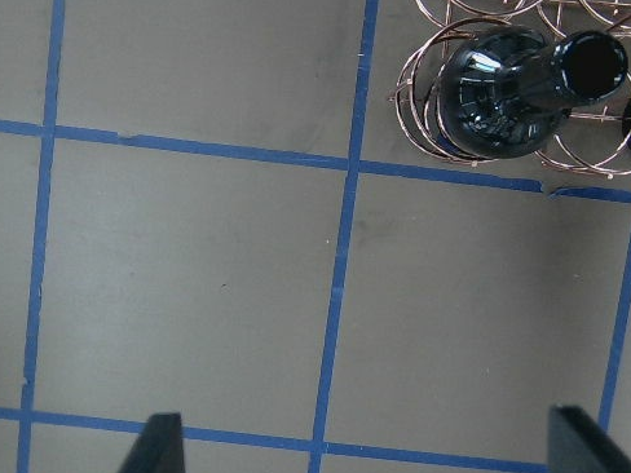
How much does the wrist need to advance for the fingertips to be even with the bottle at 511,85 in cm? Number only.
13.3

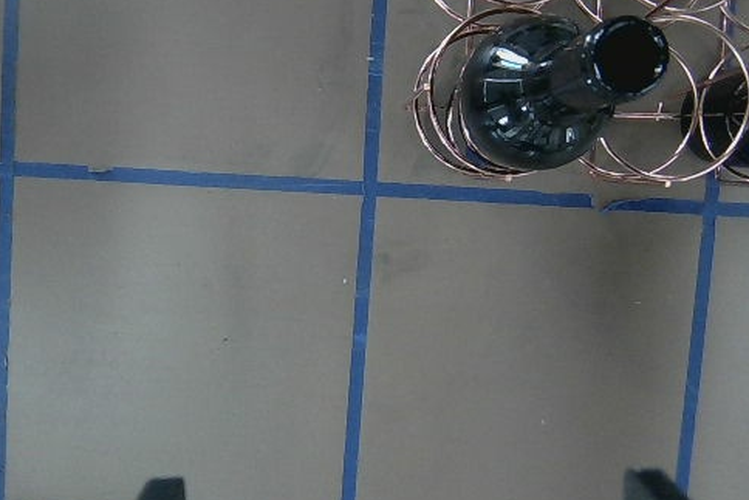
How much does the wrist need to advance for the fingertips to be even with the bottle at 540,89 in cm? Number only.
14.2

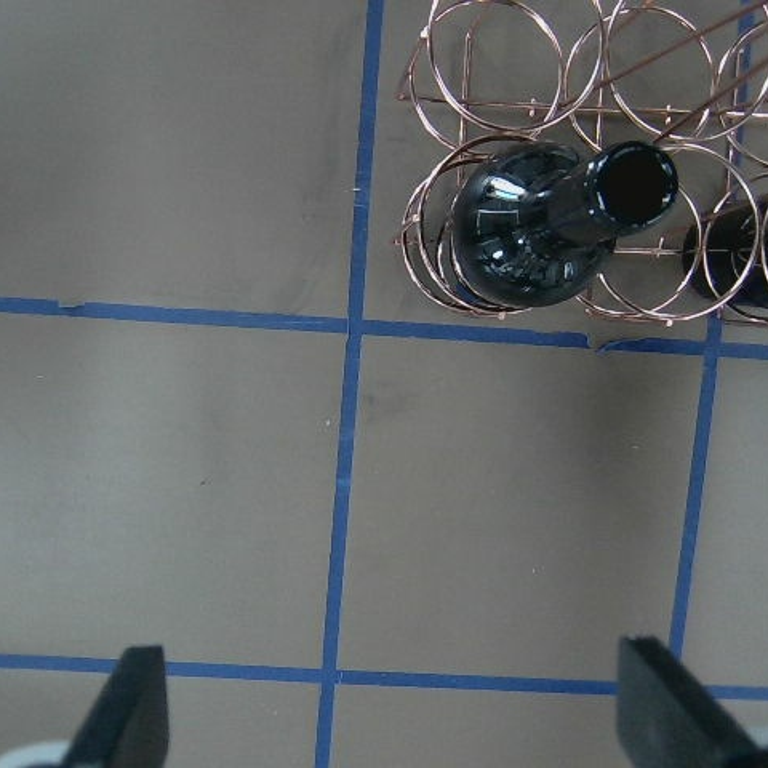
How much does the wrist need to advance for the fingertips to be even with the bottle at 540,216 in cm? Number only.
13.0

